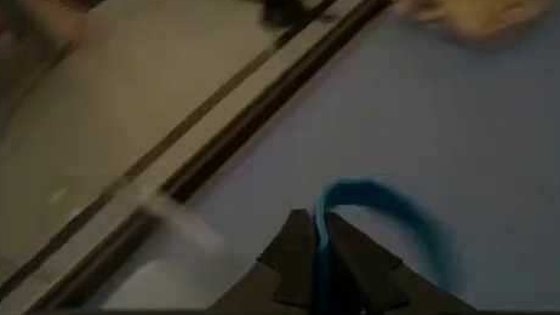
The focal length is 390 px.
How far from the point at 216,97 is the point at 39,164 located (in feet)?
2.851

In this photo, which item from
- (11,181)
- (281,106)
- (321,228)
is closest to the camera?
(321,228)

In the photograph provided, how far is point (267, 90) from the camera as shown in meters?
0.395

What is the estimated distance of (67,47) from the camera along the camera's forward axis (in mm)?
2452

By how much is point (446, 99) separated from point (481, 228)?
0.131 metres

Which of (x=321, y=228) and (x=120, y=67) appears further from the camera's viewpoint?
(x=120, y=67)

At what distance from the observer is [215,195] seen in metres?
0.345

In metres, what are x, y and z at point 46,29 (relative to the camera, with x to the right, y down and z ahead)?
(-1.430, -0.784, 2.421)

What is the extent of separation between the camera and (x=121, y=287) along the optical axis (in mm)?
305

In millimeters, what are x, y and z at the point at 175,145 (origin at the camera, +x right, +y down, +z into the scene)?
(-441, -48, 1664)

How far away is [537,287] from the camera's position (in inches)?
9.34

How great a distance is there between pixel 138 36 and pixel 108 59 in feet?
0.747

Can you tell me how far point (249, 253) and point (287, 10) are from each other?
1956 millimetres

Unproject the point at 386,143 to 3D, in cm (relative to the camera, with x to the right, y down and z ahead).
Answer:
(9.1, -1.2, 33.6)

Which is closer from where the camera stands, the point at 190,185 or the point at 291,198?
the point at 291,198

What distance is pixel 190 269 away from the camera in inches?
11.93

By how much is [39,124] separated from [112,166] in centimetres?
63.6

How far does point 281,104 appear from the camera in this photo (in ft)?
1.300

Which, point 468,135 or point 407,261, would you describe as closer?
point 407,261

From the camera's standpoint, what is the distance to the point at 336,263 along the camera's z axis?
8.5 cm

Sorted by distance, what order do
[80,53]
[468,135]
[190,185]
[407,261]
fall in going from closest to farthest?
[407,261], [468,135], [190,185], [80,53]

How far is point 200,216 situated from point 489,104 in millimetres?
266

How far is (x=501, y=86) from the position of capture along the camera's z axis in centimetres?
34.5
